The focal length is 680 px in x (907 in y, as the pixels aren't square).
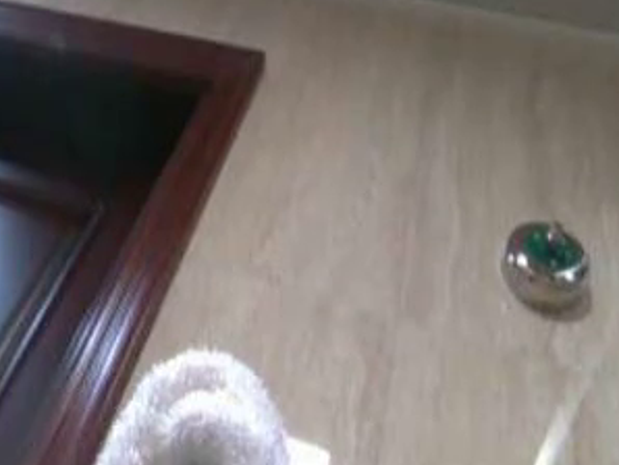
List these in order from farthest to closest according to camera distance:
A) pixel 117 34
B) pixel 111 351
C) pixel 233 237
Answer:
pixel 117 34, pixel 233 237, pixel 111 351

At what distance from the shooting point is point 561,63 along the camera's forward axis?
3.711 feet

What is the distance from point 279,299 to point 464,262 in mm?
225

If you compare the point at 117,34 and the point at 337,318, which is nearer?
the point at 337,318

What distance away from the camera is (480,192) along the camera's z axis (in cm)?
90.5

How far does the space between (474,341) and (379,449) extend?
0.530 feet

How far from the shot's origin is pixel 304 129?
96.3 cm

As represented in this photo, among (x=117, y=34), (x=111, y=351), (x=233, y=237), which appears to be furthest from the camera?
(x=117, y=34)

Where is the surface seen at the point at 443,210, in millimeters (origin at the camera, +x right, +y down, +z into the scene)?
(164, -19, 874)

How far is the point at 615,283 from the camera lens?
32.03 inches

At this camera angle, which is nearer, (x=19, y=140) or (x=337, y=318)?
(x=337, y=318)

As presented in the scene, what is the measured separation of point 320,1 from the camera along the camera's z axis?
1.214 m

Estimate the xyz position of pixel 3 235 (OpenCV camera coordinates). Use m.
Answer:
(-0.444, 0.003, 0.929)

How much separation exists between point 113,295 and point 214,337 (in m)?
0.116

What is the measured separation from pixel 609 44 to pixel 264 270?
69.8 cm

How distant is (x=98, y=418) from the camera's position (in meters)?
0.598

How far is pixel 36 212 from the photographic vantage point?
973 millimetres

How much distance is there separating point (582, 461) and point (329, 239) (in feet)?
1.064

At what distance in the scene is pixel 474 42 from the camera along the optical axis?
115.4cm

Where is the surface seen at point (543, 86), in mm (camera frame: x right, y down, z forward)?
(346, -163, 1079)

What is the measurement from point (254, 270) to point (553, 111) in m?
0.519

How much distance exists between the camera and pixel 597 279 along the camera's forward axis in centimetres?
81.8
